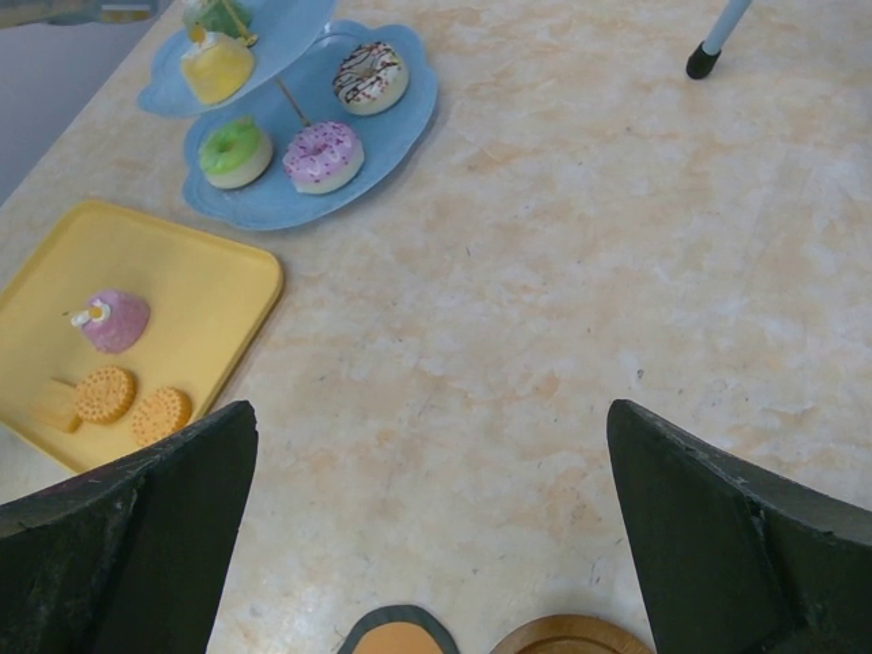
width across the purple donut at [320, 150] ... 66 millimeters
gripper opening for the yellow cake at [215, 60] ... 50 millimeters
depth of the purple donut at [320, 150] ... 495 millimeters
